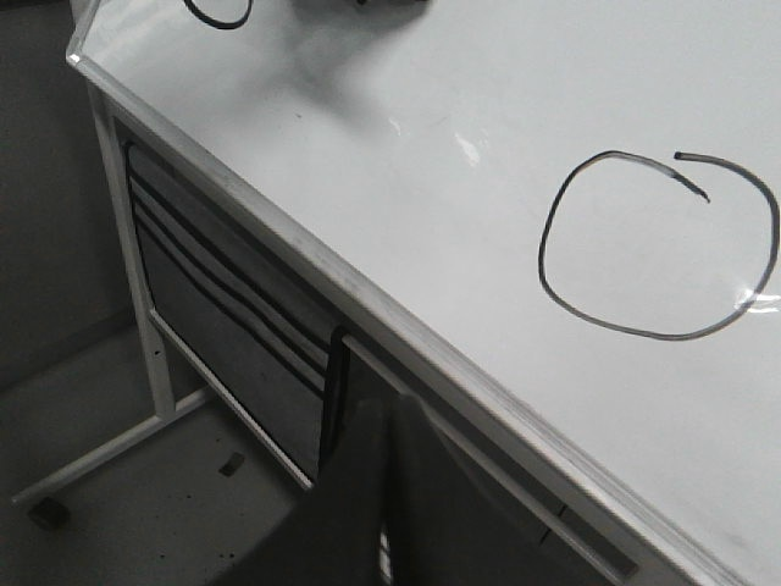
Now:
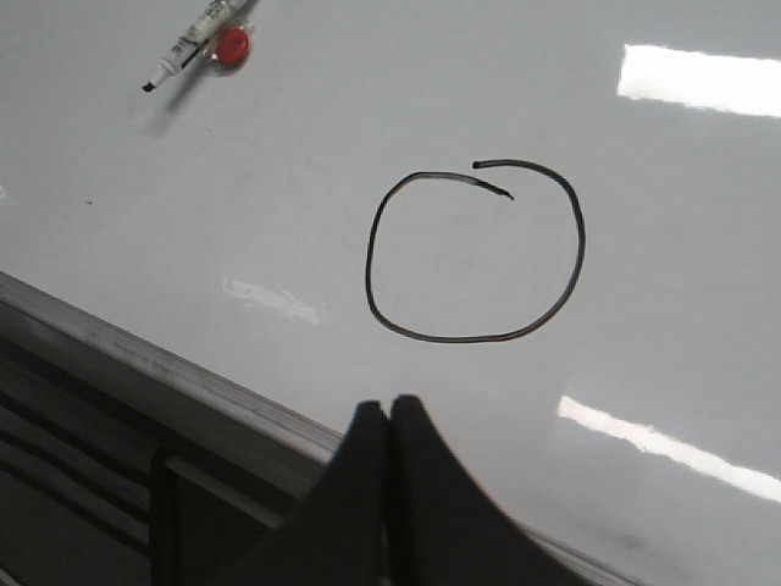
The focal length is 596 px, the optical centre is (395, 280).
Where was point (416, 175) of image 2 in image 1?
[611, 153]
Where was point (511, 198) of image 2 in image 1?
[707, 200]
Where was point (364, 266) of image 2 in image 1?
[540, 235]
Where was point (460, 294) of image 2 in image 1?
[630, 285]
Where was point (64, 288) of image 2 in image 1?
[275, 193]
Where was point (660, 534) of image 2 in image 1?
[766, 542]
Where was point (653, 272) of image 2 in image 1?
out of view
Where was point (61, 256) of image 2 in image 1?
[274, 163]
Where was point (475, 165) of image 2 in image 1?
[676, 155]
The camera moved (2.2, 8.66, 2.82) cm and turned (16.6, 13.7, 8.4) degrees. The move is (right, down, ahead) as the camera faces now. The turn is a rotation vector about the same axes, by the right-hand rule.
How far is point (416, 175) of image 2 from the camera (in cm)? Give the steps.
Same point in image 1: (611, 153)
Lens distortion: small
With the camera's turn undone = (611, 153) rotated by (-16.6, -13.7, -8.4) degrees = (450, 312)
Shift in y = 312 - 175 = 137 px
Pixels from centre = 312 - 280 = 32 px
Depth = (focal length · move down - pixels from centre · move ahead) / shift = (596 · 8.66 - 32 · 2.82) / 137 = (5161.36 - 90.24) / 137 = 5071.12 / 137 = 37.0 cm
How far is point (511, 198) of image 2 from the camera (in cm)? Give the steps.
Same point in image 1: (707, 200)
Lens distortion: small
With the camera's turn undone = (707, 200) rotated by (-16.6, -13.7, -8.4) degrees = (540, 342)
Shift in y = 342 - 198 = 144 px
Pixels from centre = 342 - 280 = 62 px
Depth = (focal length · move down - pixels from centre · move ahead) / shift = (596 · 8.66 - 62 · 2.82) / 144 = (5161.36 - 174.84) / 144 = 4986.52 / 144 = 34.6 cm
